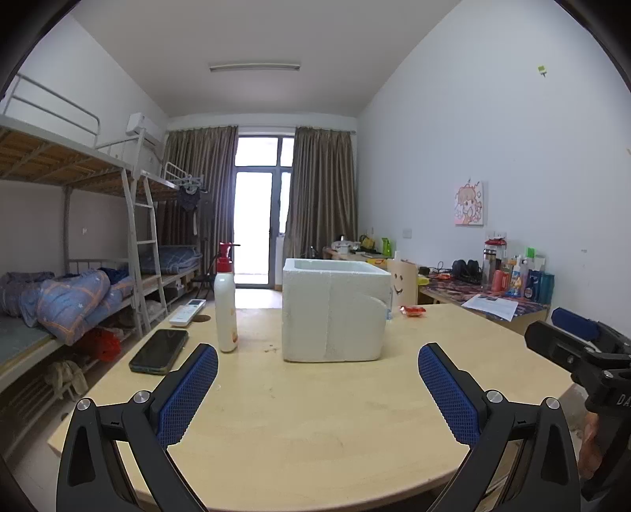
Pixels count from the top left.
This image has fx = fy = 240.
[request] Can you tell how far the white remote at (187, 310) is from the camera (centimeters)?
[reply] 56.0
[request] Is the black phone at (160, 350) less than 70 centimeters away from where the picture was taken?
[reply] Yep.
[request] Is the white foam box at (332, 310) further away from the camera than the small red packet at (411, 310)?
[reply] Nope.
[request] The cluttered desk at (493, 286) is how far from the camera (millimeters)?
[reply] 1053
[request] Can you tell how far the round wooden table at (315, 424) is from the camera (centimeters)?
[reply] 25.3
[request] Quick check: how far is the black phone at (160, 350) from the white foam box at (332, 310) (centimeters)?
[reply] 32.4
